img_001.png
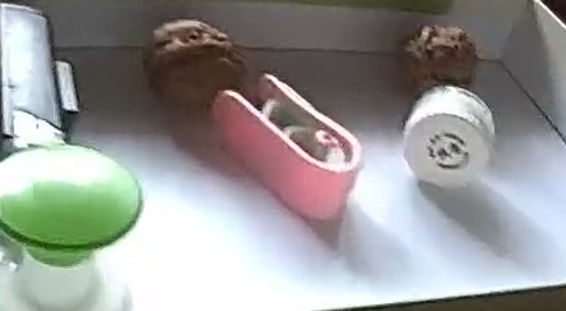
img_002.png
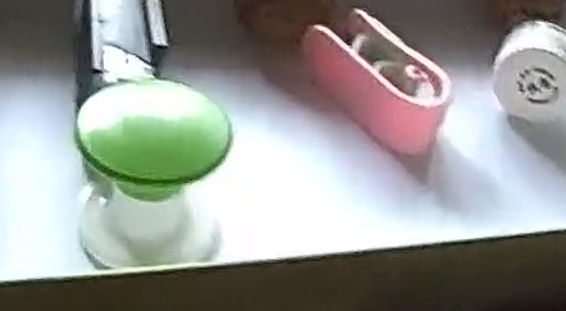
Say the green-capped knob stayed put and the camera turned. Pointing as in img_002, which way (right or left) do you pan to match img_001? right
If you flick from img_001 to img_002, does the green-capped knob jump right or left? right
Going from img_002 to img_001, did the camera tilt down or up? up
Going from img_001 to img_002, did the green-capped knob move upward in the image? yes
